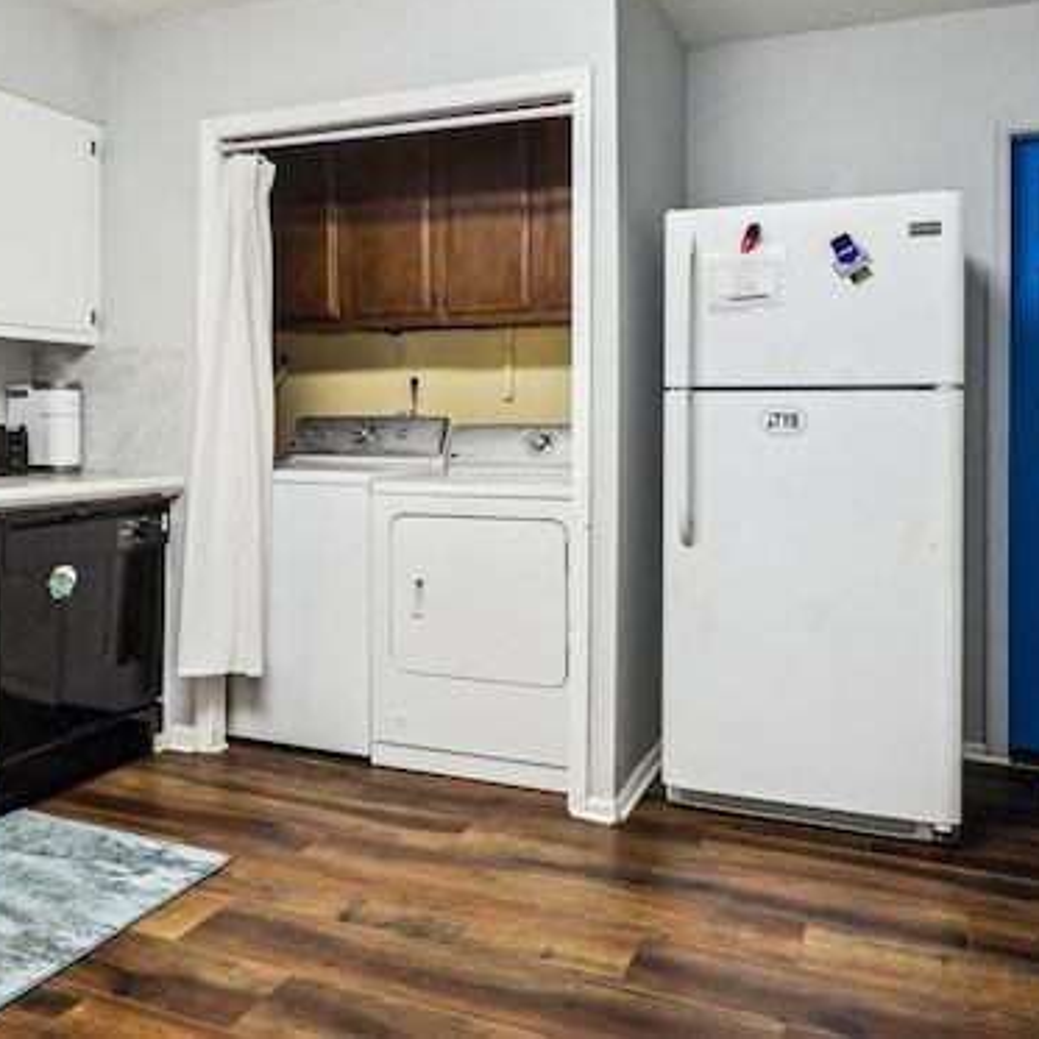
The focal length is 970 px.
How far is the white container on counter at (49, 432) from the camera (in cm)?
331.8
